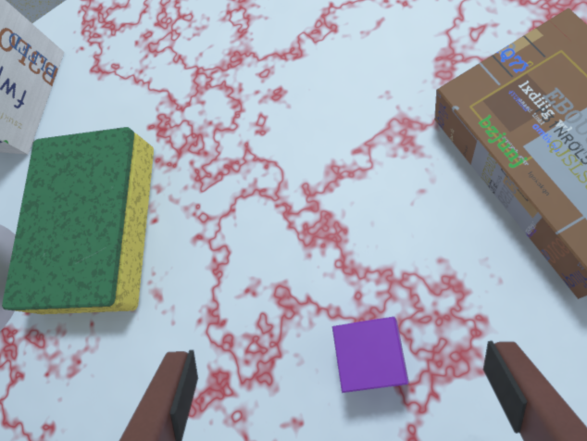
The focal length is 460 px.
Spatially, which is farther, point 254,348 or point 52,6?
point 52,6

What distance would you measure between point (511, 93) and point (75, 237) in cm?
23.1

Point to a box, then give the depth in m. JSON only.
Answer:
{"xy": [555, 145], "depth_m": 0.198}

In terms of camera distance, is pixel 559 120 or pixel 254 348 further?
pixel 254 348

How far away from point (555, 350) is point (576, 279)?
34 millimetres

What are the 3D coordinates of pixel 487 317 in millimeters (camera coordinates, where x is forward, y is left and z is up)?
(215, -90, -45)

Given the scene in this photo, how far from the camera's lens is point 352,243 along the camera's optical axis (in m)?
0.241

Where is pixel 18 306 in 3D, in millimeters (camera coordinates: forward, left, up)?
(248, 144, -45)

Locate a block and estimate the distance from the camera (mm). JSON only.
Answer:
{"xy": [369, 355], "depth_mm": 197}

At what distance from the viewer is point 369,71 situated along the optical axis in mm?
267

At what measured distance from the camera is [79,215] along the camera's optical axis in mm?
255

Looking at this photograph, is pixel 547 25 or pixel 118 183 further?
pixel 118 183

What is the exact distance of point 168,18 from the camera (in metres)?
0.319

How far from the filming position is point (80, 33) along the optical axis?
336mm

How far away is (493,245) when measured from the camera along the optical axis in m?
0.223

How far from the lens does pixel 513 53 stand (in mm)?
215

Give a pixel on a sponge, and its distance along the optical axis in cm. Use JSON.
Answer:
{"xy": [81, 224], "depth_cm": 25.3}

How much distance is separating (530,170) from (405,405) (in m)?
0.118

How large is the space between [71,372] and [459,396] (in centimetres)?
20.3

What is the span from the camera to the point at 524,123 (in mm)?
204
